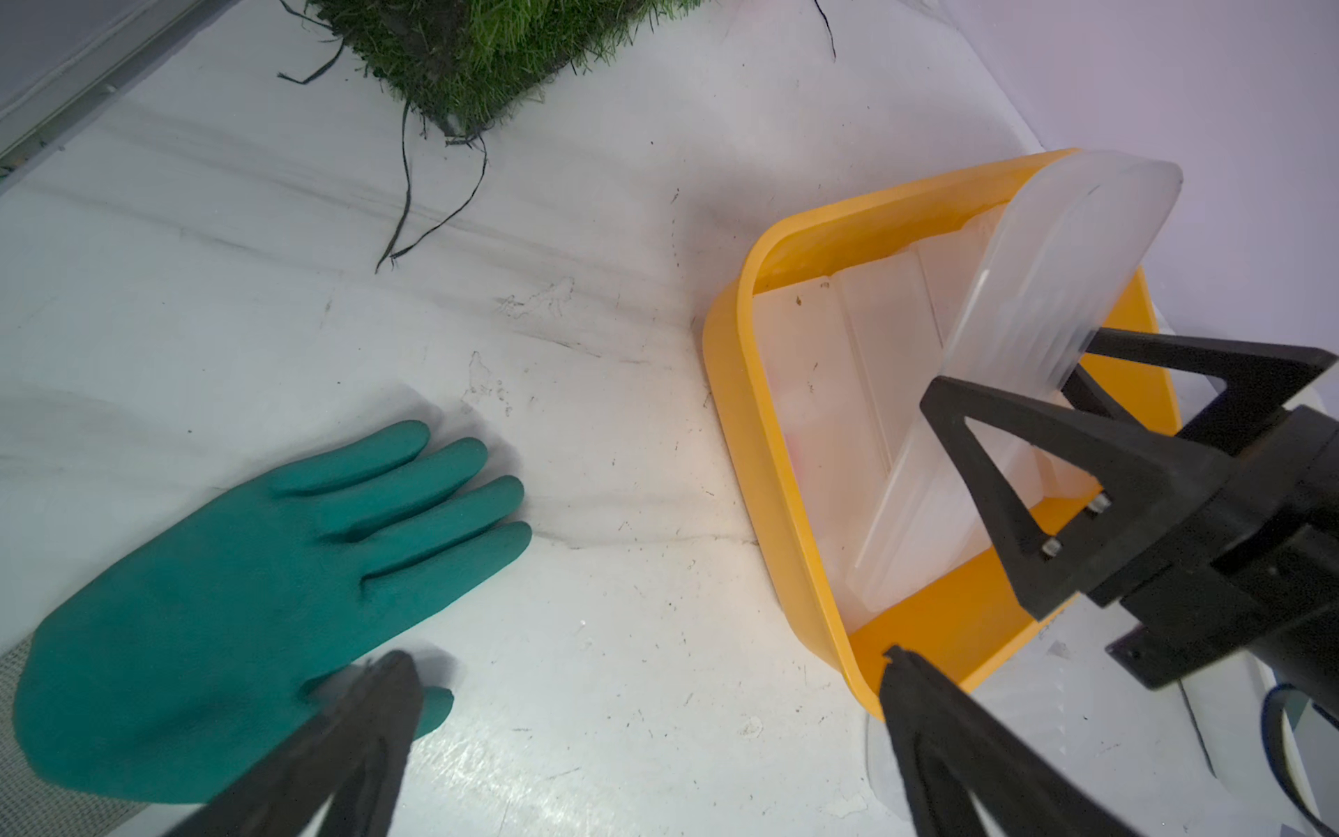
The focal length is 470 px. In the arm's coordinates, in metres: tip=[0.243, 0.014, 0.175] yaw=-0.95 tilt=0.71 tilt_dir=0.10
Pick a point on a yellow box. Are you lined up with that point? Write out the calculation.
Yellow box: pixel (964, 623)
Where the gripper would land if lowered vertically: (539, 558)
Gap right in the image ~ 0.239 m
Gap up in the image ~ -0.044 m
Image right, in the arm's axes = (cos(yaw), sin(yaw)) = (cos(-0.95), sin(-0.95)) = (0.582, -0.813)
Image up, in the arm's axes = (-sin(yaw), cos(yaw)) = (0.813, 0.582)
Move = gap right * image right + gap up * image up = 0.239 * (0.582, -0.813) + (-0.044) * (0.813, 0.582) = (0.103, -0.220) m
New position = tip + move = (0.243, 0.014) + (0.103, -0.220) = (0.346, -0.206) m
Distance to move = sqrt(0.103**2 + (-0.220)**2) = 0.243 m
Lined up (within 0.02 m)? 0.243 >= 0.02, so no
